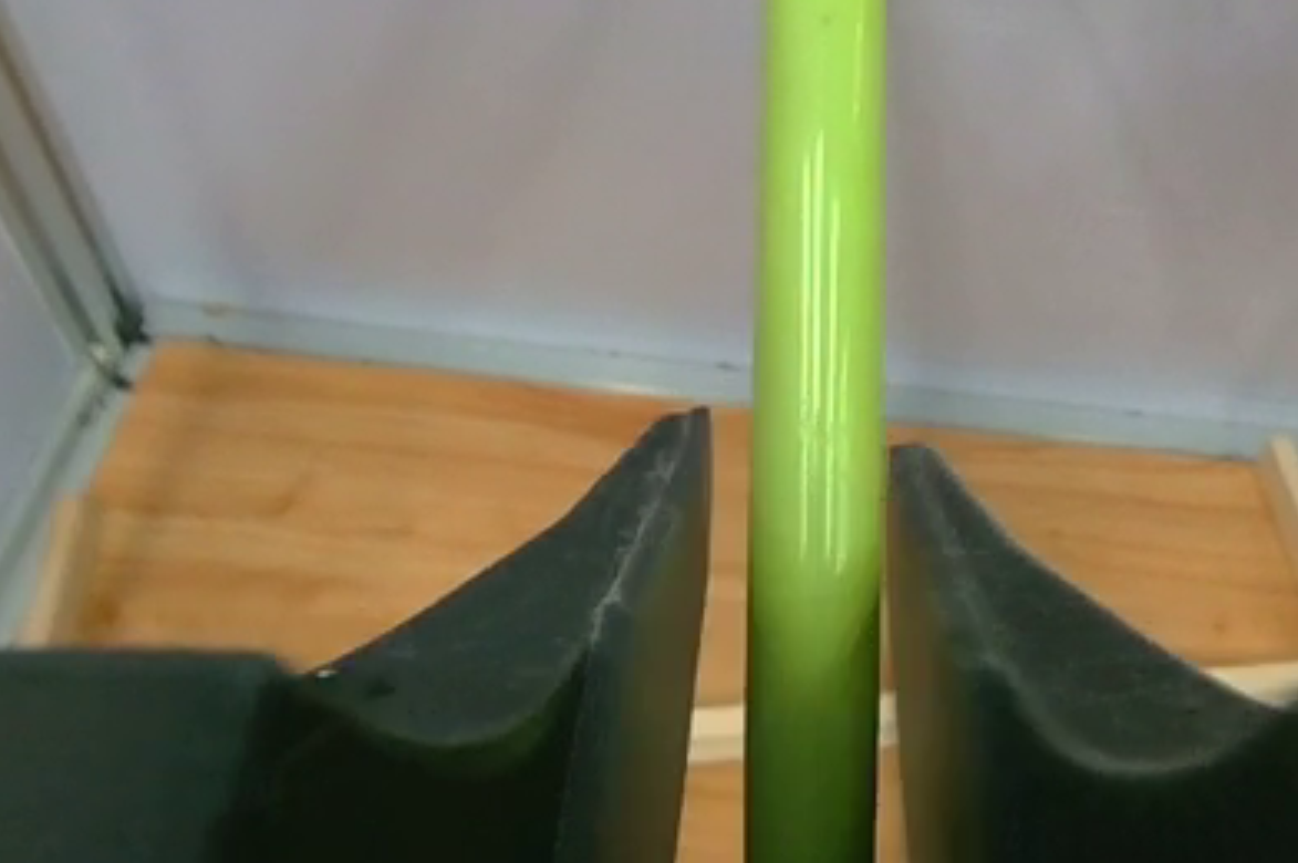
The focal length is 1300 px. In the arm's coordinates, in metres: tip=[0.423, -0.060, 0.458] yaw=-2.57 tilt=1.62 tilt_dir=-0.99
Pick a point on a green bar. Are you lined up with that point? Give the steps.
Green bar: pixel (821, 187)
Spot straight below the gripper: (793, 461)
Error right in the image ~ -0.001 m
Error up in the image ~ 0.000 m
Image right, in the arm's axes = (cos(yaw), sin(yaw)) = (cos(-2.57), sin(-2.57)) = (-0.841, -0.541)
Image up, in the arm's axes = (-sin(yaw), cos(yaw)) = (0.541, -0.841)
Move = error right * image right + error up * image up = -0.001 * (-0.841, -0.541) + 0.000 * (0.541, -0.841) = (0.001, 0.001) m
New position = tip + move = (0.423, -0.060) + (0.001, 0.001) = (0.424, -0.059) m
Length of the move = sqrt(0.001**2 + 0.001**2) = 0.001 m
Lined up (within 0.02 m)? 0.001 < 0.02, so yes
